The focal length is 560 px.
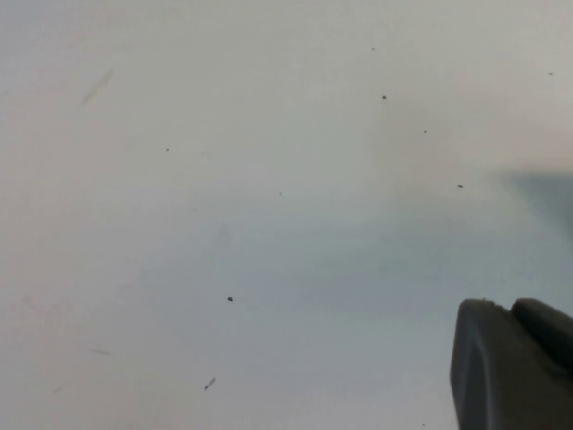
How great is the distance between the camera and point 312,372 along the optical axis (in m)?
0.25

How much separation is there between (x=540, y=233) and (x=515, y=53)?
18.5 cm

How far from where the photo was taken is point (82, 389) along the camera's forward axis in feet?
0.83

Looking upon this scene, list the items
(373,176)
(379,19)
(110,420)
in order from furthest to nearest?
(379,19) → (373,176) → (110,420)

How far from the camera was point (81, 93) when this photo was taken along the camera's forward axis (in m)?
0.40

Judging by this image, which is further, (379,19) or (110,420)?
(379,19)

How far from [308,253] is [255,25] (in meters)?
0.24

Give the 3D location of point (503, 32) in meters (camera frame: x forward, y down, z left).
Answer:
(0.442, -0.142, -0.169)

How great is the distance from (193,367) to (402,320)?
10.0 centimetres

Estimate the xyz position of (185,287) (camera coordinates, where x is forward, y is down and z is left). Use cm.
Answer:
(29.0, 3.8, 5.2)

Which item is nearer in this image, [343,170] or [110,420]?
[110,420]

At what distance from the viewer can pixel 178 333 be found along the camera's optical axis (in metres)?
0.27

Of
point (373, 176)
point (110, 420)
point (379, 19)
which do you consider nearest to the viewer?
point (110, 420)

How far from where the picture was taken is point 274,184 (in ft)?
1.10

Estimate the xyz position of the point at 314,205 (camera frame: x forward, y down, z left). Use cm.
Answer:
(32.3, -0.6, -1.6)

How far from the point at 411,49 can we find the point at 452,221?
0.591ft

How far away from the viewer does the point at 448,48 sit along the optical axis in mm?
430

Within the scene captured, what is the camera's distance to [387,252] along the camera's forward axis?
0.29 metres

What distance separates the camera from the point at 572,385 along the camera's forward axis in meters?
0.08

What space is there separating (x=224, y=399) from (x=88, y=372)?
6.7 centimetres

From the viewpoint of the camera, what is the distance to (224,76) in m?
0.41

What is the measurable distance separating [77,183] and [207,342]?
5.70 inches
